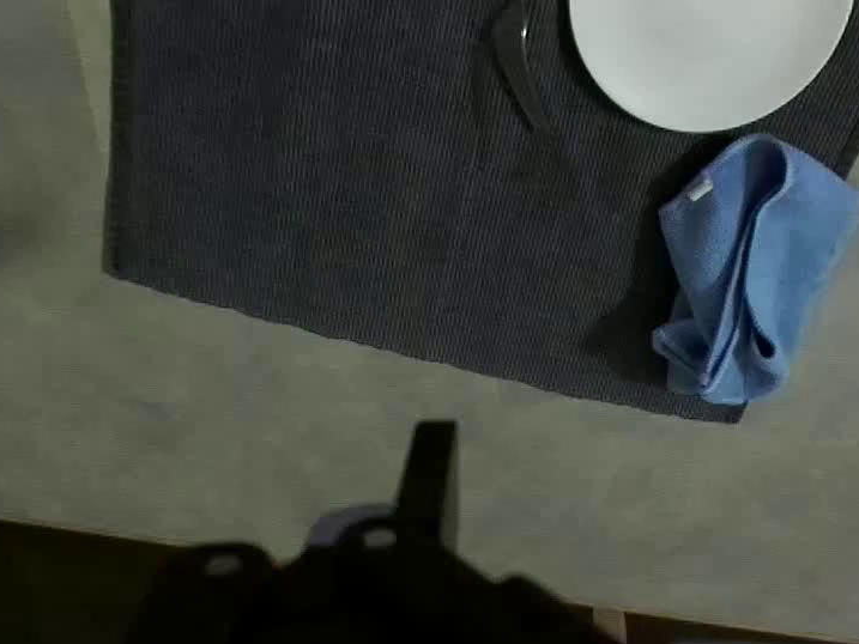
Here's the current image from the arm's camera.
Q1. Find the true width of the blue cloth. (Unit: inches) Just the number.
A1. 4.0

